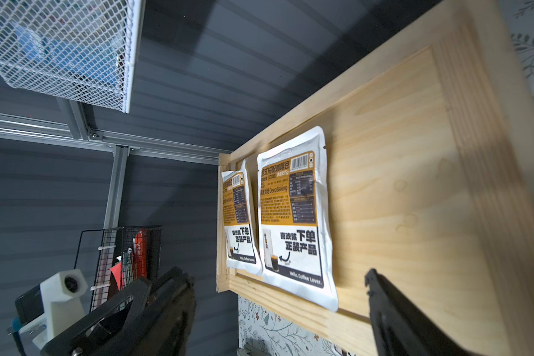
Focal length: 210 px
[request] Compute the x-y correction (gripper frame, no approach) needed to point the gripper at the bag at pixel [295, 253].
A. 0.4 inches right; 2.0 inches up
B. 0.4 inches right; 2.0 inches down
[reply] B
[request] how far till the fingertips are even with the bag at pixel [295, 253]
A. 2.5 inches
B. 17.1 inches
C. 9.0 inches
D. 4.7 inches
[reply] A
